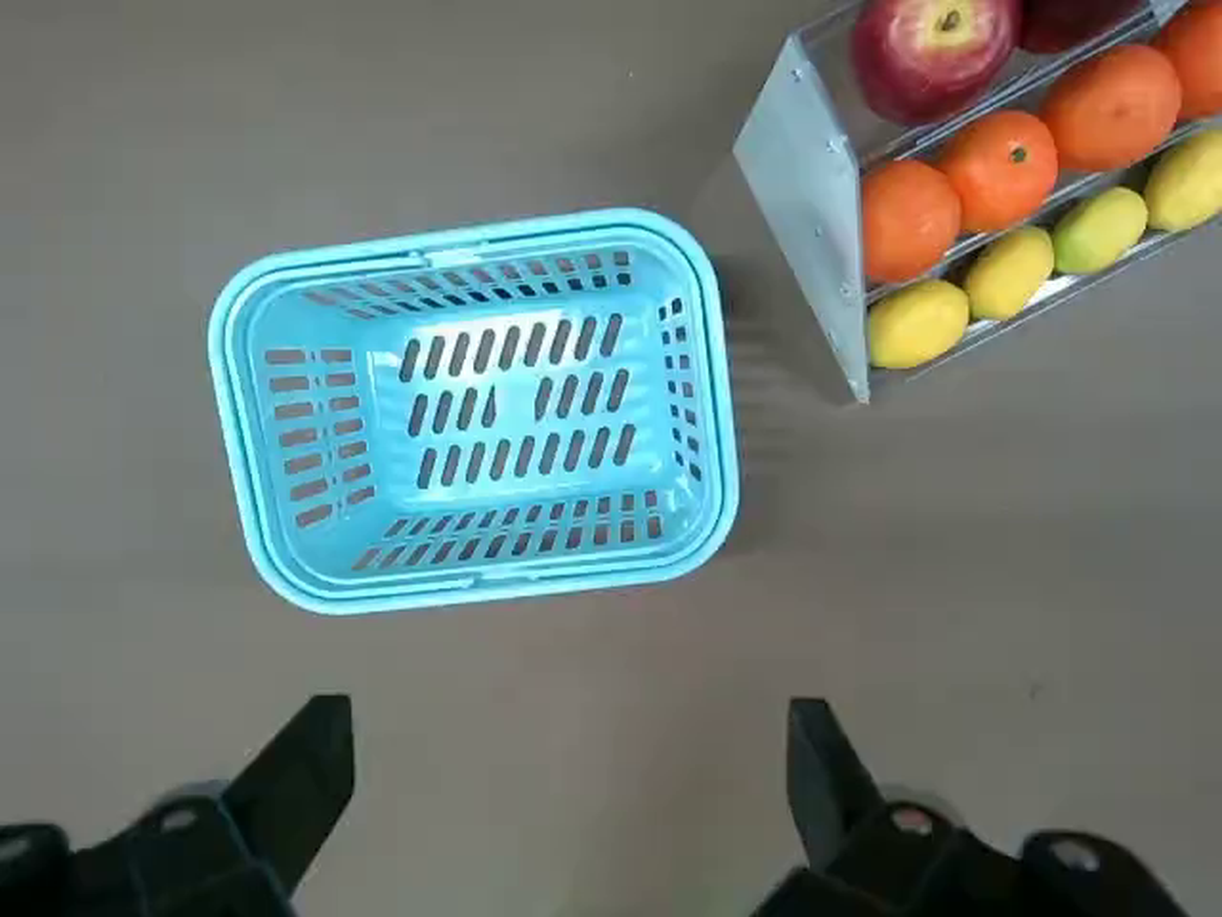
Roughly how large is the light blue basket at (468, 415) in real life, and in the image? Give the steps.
Actual size ~ 31.9 cm
Opposite edges: (226, 444), (728, 384)
Size in pixels = sqrt((728 - 226)**2 + (444 - 384)**2) = 506 px
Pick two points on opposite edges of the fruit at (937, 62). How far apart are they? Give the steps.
Actual size ~ 7.1 cm
Opposite edges: (854, 62), (1003, 62)
Size in pixels = 1003 - 854 = 149 px
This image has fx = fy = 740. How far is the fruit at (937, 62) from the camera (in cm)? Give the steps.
Distance = focal length * actual size / size in pixels = 740 * 7.1 / 149 = 35.3 cm
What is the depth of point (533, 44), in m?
0.60
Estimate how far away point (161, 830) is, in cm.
9.4
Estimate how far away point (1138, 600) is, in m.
0.66
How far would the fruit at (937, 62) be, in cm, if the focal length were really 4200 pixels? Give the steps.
Distance = focal length * actual size / size in pixels = 4200 * 7.1 / 149 = 200.1 cm
